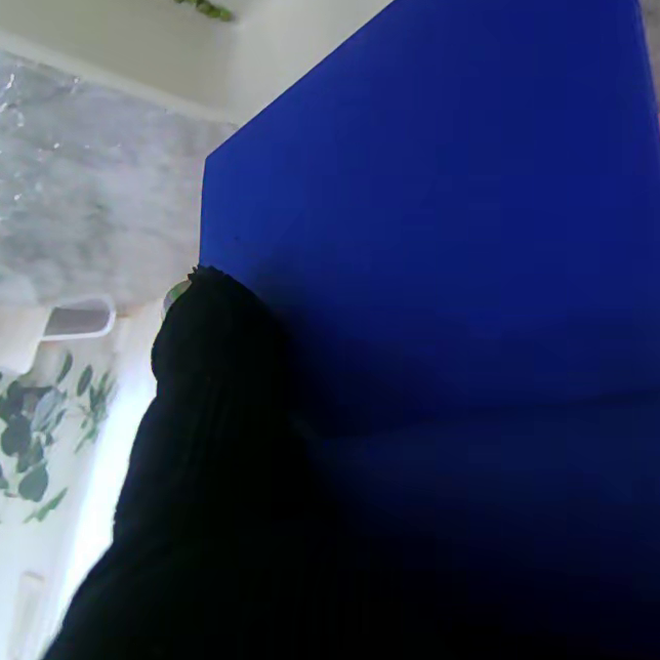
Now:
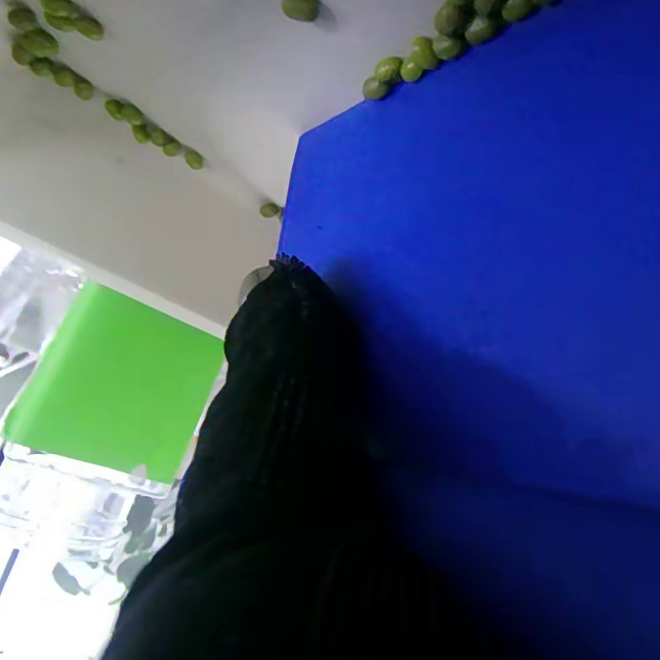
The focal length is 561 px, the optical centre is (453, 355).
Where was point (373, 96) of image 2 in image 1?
moved
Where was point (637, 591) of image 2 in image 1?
on the gripper
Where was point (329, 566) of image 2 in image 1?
on the gripper
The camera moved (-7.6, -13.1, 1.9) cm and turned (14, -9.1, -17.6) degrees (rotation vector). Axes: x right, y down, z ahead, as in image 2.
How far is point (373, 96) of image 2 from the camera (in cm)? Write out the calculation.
Same point in image 1: it moved, so can't triangulate
Depth by eye ≈ 11.9 cm
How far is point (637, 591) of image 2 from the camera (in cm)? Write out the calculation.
Same point in image 1: it moves with the camera, so can't triangulate
Depth by eye ≈ 5.4 cm
